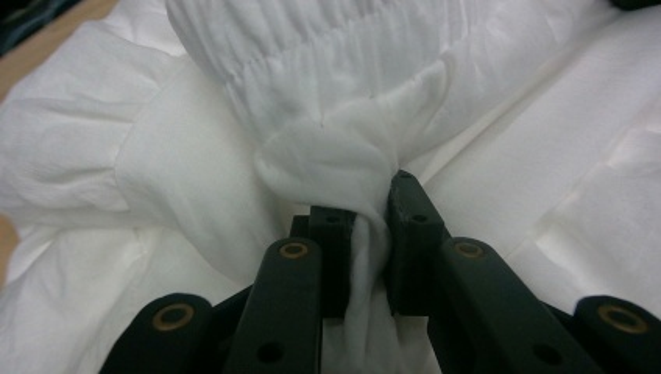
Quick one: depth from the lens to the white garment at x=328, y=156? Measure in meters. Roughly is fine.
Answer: 0.09 meters.
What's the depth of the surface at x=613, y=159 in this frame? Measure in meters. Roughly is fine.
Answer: 0.12 meters.
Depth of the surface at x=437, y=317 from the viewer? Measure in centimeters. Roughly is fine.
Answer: 7 centimeters.
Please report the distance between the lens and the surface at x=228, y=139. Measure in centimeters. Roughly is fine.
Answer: 11 centimeters.
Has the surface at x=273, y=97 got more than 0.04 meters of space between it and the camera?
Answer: Yep.
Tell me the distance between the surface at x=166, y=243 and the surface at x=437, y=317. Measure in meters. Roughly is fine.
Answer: 0.10 meters.
